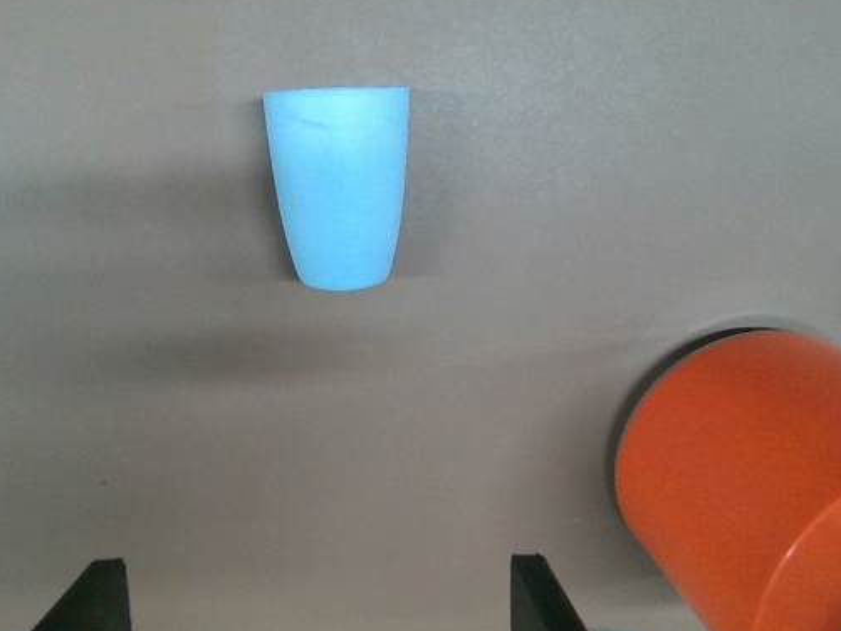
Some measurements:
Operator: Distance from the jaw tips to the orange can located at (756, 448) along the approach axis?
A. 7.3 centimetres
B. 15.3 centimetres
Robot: B
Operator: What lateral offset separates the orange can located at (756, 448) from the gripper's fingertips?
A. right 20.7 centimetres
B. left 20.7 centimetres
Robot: A
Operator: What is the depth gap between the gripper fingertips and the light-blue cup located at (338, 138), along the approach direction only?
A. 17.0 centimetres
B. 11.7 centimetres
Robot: A
